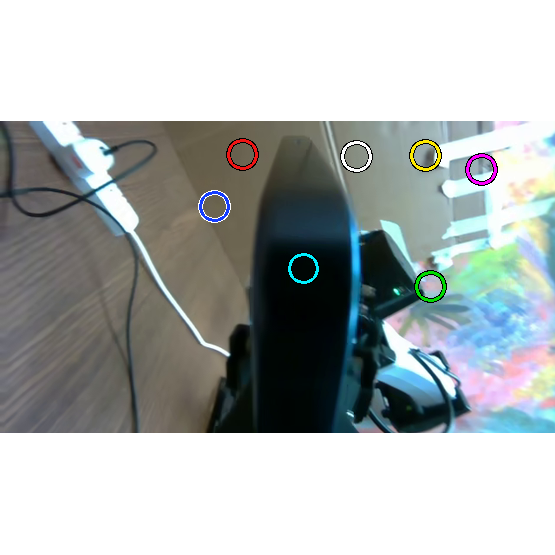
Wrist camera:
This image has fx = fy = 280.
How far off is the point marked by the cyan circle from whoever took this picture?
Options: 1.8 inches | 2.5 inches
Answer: 1.8 inches
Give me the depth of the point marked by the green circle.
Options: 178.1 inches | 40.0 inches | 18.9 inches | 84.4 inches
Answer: 40.0 inches
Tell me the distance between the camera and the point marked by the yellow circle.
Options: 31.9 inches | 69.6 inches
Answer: 31.9 inches
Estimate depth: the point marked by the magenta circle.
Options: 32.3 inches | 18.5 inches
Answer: 32.3 inches
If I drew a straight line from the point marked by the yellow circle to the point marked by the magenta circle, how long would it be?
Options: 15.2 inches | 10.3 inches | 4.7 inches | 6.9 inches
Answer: 6.9 inches
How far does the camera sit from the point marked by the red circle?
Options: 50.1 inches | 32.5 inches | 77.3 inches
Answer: 32.5 inches
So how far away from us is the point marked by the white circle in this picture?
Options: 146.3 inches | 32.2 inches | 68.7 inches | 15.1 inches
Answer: 32.2 inches
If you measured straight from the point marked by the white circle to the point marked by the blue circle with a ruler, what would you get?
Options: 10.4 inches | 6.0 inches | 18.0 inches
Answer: 18.0 inches
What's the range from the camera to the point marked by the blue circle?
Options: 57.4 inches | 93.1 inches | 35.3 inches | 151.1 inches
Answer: 35.3 inches
